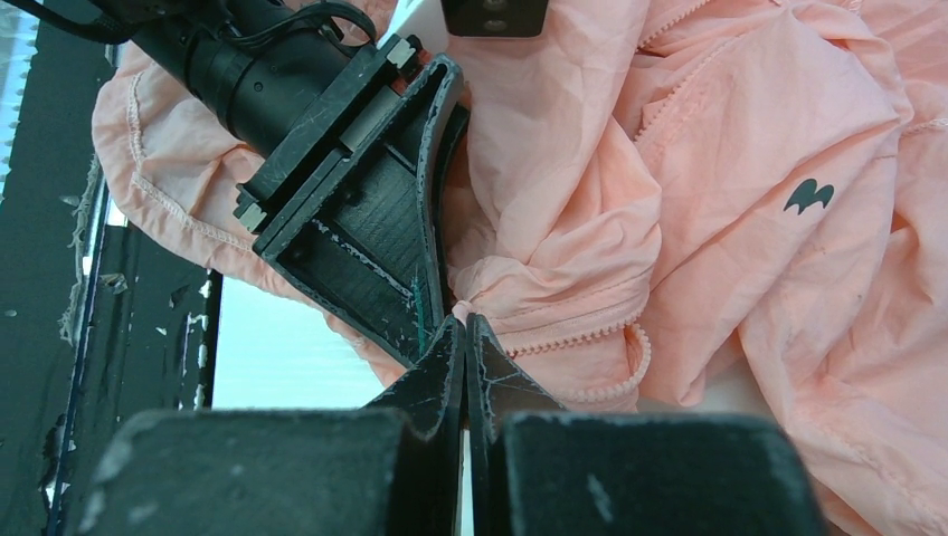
gap fingertips the fabric seen at (695, 194) ... 0.128m
